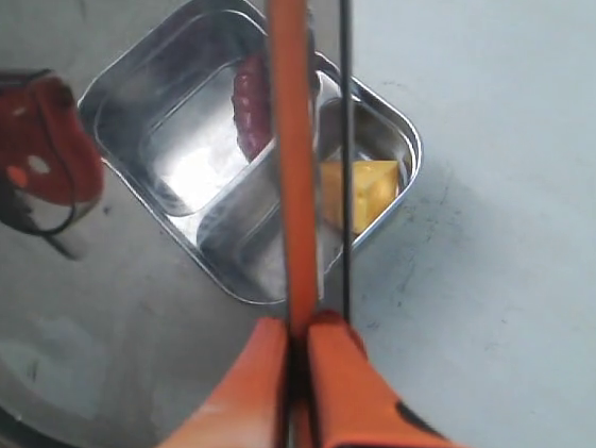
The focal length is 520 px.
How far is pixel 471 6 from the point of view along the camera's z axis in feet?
1.36

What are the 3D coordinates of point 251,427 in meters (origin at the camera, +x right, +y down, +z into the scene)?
(-0.007, 0.029, 0.075)

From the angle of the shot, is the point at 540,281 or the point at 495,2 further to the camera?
the point at 495,2

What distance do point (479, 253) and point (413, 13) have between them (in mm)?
207

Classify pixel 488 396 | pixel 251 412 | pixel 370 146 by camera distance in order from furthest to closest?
pixel 370 146, pixel 488 396, pixel 251 412

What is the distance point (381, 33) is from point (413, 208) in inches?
6.09

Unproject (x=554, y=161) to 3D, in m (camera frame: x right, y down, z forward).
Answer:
(0.174, -0.043, 0.359)

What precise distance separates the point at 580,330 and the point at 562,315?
12 mm

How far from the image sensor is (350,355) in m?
0.10

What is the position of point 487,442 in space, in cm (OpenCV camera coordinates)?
(10.9, 12.6, 30.9)

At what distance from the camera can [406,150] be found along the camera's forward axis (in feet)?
1.16

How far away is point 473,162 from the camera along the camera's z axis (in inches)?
14.57

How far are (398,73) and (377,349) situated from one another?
0.691 feet

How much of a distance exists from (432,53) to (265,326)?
35.3 cm

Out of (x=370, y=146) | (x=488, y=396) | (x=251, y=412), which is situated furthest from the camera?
(x=370, y=146)

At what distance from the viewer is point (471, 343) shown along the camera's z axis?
0.33 metres

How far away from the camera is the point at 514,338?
0.33 metres

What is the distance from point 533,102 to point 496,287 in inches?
5.49

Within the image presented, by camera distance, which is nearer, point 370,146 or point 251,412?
point 251,412

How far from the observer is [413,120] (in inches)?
15.36

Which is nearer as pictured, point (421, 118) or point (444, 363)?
point (444, 363)

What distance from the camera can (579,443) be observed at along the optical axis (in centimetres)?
30.0

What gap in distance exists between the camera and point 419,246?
14.02 inches
